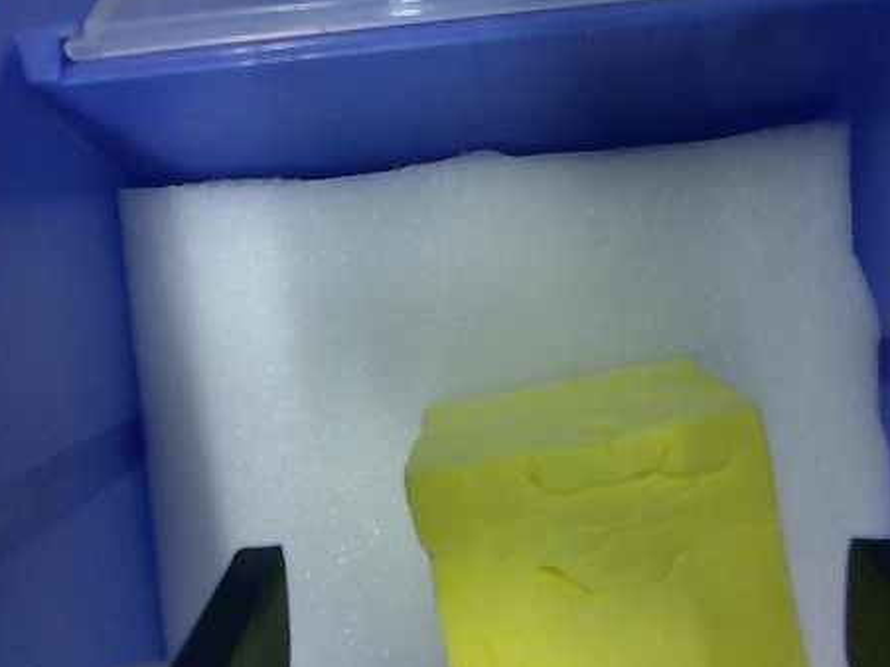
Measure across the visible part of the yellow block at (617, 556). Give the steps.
Real span ~ 5.9 cm
Edge pixels: (435, 590), (780, 527)
Apparent span = sqrt((780 - 435)**2 + (590 - 527)**2) = 351 px
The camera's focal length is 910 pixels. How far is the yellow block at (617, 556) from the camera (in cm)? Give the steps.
Depth = focal length * real span / apparent span = 910 * 5.9 / 351 = 15.3 cm
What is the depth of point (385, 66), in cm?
18.1
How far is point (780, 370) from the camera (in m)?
0.213
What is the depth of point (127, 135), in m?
0.194
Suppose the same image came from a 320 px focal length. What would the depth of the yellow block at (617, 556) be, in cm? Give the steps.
Depth = focal length * real span / apparent span = 320 * 5.9 / 351 = 5.4 cm
